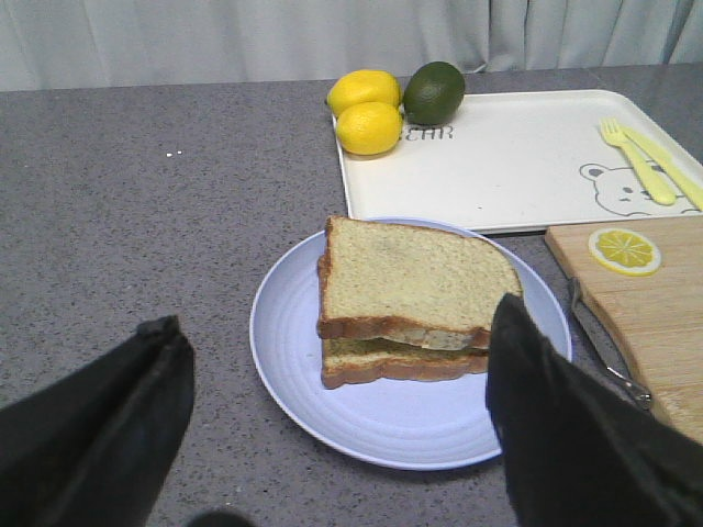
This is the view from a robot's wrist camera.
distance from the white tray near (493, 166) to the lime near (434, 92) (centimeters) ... 10.9
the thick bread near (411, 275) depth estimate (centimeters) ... 37.9
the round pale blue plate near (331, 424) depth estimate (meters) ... 0.342
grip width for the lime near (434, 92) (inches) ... 2.7
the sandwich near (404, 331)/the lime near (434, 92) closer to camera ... sandwich
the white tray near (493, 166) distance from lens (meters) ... 0.588
